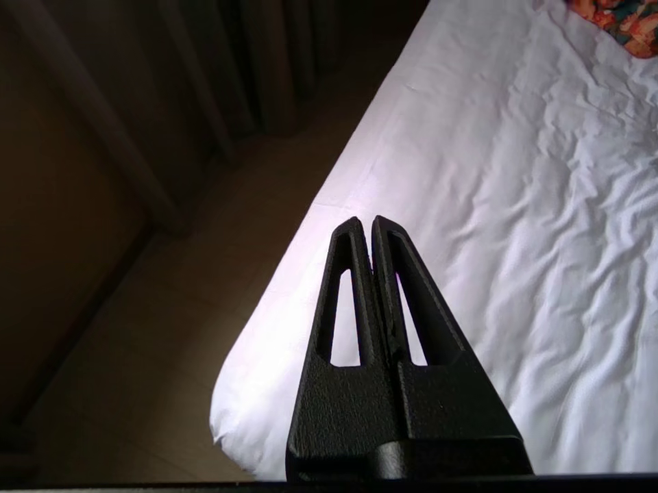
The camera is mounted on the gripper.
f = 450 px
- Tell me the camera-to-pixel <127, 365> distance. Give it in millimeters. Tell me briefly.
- Approximately 1212 millimetres.
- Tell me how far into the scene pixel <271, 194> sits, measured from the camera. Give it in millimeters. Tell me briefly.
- Depth: 1473 millimetres.
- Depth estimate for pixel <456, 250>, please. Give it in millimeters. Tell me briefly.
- It's roughly 643 millimetres from the lens.
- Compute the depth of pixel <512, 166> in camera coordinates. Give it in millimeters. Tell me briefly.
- 714 millimetres or so.
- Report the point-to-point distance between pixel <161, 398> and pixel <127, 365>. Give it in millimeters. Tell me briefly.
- Close to 144 millimetres.
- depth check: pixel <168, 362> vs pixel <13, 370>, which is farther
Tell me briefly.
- I'd go with pixel <168, 362>.
